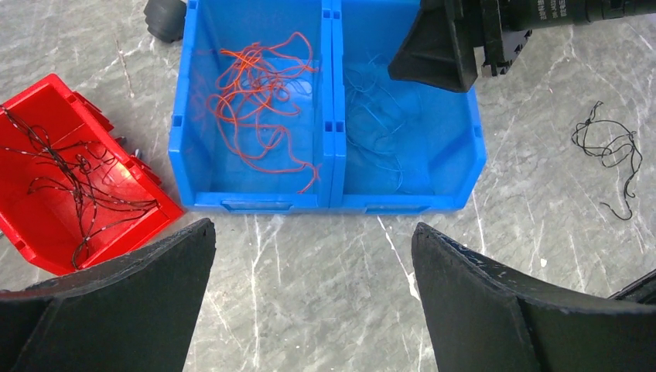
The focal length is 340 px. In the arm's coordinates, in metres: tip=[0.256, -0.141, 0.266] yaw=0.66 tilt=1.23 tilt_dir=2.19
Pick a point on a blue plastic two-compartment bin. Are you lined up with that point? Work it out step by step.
Blue plastic two-compartment bin: at (390, 133)
Going straight down, the gripper lands at: (295, 276)
Offset right in the picture ≈ 0.120 m
Offset up in the picture ≈ 0.187 m
Picture right, in the arm's axes = (cos(yaw), sin(yaw)) = (cos(0.66), sin(0.66)) = (0.790, 0.613)
Picture up, in the arm's axes = (-sin(yaw), cos(yaw)) = (-0.613, 0.790)
Move = offset right × picture right + offset up × picture up = 0.120 × (0.790, 0.613) + 0.187 × (-0.613, 0.790) = (-0.020, 0.221) m
Goal = tip + move = (0.256, -0.141) + (-0.020, 0.221) = (0.236, 0.080) m
Length of the move = √((-0.020)² + 0.221²) = 0.222 m
Lined up (within 0.02 m)? 0.222 ≥ 0.02, so no
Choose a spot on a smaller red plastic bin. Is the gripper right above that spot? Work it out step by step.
Smaller red plastic bin: at (39, 221)
Going straight down, the gripper lands at: (295, 276)
Offset right in the picture ≈ -0.260 m
Offset up in the picture ≈ 0.045 m
Picture right, in the arm's axes = (cos(yaw), sin(yaw)) = (cos(0.66), sin(0.66)) = (0.790, 0.613)
Picture up, in the arm's axes = (-sin(yaw), cos(yaw)) = (-0.613, 0.790)
Move = offset right × picture right + offset up × picture up = -0.260 × (0.790, 0.613) + 0.045 × (-0.613, 0.790) = (-0.233, -0.124) m
Goal = tip + move = (0.256, -0.141) + (-0.233, -0.124) = (0.023, -0.265) m
Length of the move = √((-0.233)² + (-0.124)²) = 0.264 m
Lined up (within 0.02 m)? 0.264 ≥ 0.02, so no
